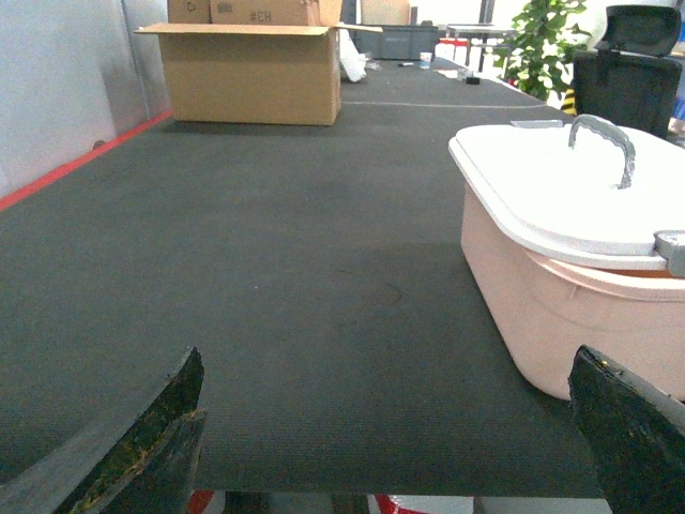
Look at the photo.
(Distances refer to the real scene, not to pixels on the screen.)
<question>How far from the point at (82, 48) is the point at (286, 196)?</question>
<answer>63.5 cm</answer>
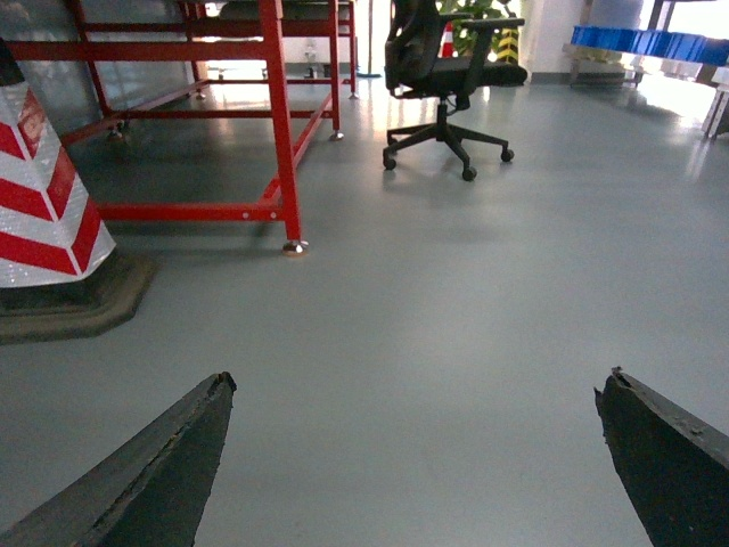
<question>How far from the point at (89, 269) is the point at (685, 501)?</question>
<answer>124.2 cm</answer>
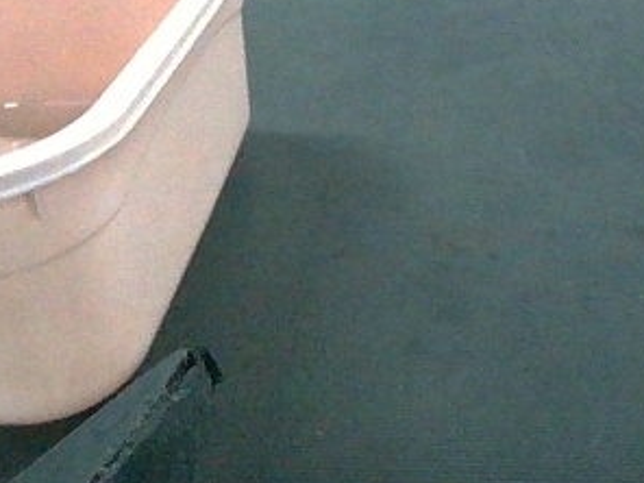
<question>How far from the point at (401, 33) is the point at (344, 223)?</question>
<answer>29.2 cm</answer>
